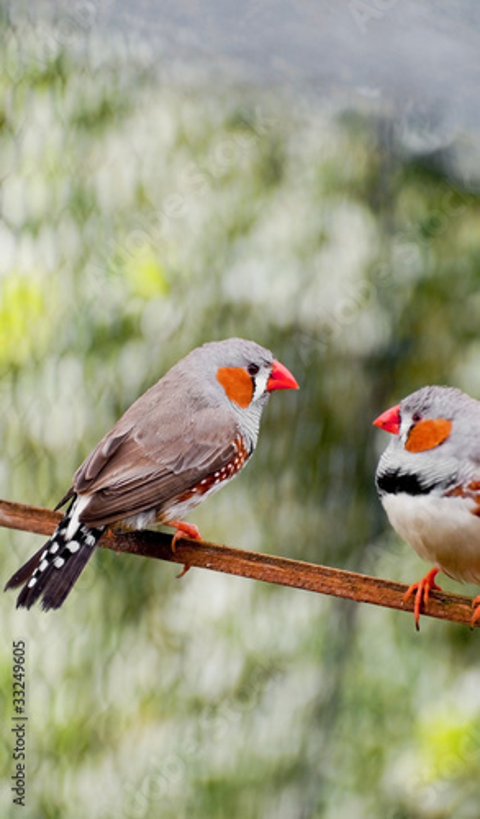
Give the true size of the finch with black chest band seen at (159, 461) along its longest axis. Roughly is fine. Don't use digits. Ten centimetres
